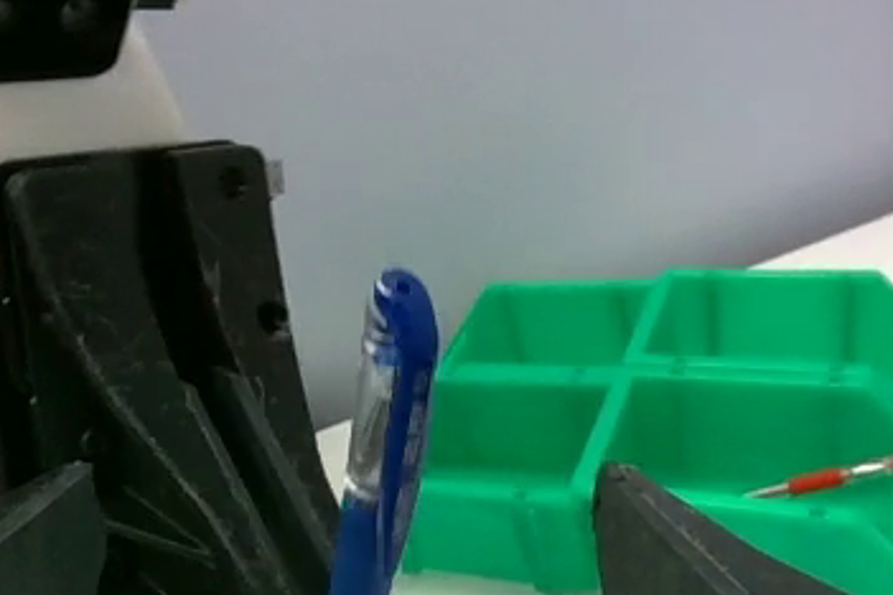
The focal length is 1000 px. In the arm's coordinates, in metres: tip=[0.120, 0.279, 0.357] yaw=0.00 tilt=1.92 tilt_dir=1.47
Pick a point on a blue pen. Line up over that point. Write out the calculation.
Blue pen: pixel (398, 339)
Spot straight below the gripper: (343, 487)
Offset right in the picture ≈ 0.015 m
Offset up in the picture ≈ -0.004 m
Picture right, in the arm's axes = (cos(yaw), sin(yaw)) = (cos(0.00), sin(0.00)) = (1.000, 0.000)
Picture up, in the arm's axes = (-sin(yaw), cos(yaw)) = (0.000, 1.000)
Move = offset right × picture right + offset up × picture up = 0.015 × (1.000, 0.000) + (-0.004) × (0.000, 1.000) = (0.015, -0.004) m
New position = tip + move = (0.120, 0.279) + (0.015, -0.004) = (0.135, 0.275) m
Length of the move = √(0.015² + (-0.004)²) = 0.016 m
Lined up to begin with (within 0.02 m)? 0.016 < 0.02, so yes
